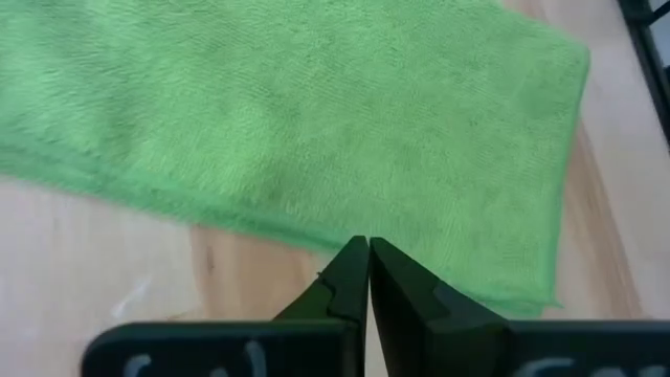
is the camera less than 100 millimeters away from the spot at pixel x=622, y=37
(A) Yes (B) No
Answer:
(B) No
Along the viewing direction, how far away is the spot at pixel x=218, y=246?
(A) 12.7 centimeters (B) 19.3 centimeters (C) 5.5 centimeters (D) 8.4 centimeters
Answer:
(A) 12.7 centimeters
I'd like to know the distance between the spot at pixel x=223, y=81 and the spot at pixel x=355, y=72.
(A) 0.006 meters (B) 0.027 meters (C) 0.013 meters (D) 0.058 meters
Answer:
(D) 0.058 meters
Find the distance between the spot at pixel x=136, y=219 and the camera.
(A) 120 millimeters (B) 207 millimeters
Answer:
(A) 120 millimeters
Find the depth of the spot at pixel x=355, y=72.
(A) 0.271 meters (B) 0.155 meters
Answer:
(B) 0.155 meters
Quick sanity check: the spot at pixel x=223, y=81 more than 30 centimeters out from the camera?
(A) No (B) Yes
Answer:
(A) No
